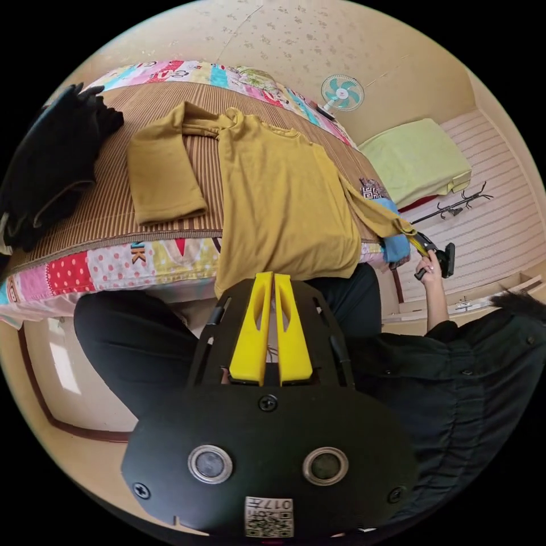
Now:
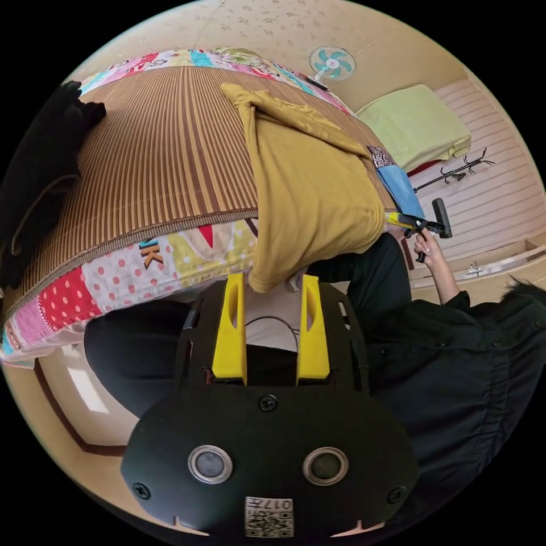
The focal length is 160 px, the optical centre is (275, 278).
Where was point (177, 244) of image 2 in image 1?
[158, 249]
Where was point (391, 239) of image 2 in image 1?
[368, 269]
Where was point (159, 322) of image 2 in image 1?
[136, 307]
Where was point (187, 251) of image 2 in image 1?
[164, 256]
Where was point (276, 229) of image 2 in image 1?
[236, 248]
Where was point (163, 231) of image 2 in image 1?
[149, 238]
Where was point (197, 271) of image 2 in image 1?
[170, 272]
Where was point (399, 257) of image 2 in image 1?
[373, 286]
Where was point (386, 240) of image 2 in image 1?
[362, 270]
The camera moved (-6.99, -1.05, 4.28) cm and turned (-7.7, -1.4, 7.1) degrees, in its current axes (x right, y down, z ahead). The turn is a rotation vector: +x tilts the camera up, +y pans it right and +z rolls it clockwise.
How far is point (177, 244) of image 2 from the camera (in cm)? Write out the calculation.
In image 1: (158, 249)
Lens distortion: too large to triangulate
Depth ≈ 16.6 cm
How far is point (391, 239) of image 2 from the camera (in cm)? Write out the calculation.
In image 1: (368, 269)
Lens distortion: too large to triangulate
Depth ≈ 48.2 cm
